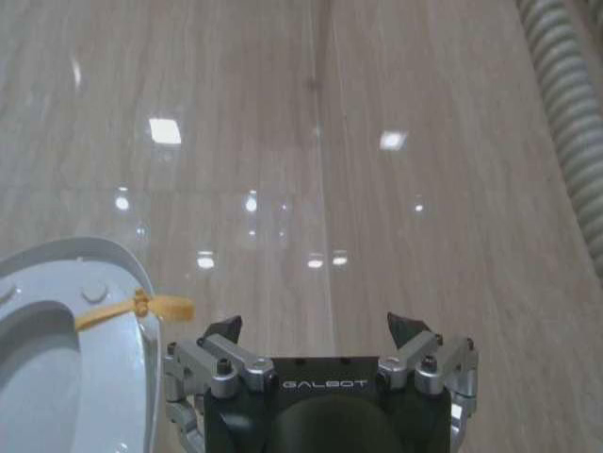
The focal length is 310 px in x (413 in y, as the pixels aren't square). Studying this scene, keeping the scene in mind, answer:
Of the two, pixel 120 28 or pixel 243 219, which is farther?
pixel 120 28

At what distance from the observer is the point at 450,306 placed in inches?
11.14

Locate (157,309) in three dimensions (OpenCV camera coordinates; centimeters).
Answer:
(-20.3, 7.7, 41.2)

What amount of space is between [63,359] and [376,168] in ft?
1.634

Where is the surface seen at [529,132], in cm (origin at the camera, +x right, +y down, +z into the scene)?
(14.9, -5.1, 20.2)

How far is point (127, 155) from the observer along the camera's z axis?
0.820 metres

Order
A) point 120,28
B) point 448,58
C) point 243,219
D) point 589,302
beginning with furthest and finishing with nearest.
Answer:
point 120,28 → point 243,219 → point 448,58 → point 589,302

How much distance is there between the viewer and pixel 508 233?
21.8 centimetres

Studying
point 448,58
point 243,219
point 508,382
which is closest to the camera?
point 508,382

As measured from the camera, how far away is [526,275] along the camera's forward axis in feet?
0.665

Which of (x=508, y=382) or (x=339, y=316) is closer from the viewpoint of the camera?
(x=508, y=382)

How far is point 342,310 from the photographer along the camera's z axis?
2.156 ft

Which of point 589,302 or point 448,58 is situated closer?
point 589,302

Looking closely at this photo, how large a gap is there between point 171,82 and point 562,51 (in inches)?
37.90

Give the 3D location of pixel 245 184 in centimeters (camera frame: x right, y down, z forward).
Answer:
(-16.7, -10.1, 83.8)

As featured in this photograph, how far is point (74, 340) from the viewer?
16.93 inches

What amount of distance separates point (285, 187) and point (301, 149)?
4.26 inches

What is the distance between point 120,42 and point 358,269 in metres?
0.921

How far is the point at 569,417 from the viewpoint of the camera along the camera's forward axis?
17.3cm

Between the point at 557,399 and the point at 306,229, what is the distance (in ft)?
2.162

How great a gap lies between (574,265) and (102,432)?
44.7 centimetres

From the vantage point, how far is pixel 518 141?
21.0cm

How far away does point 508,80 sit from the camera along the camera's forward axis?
0.219 meters
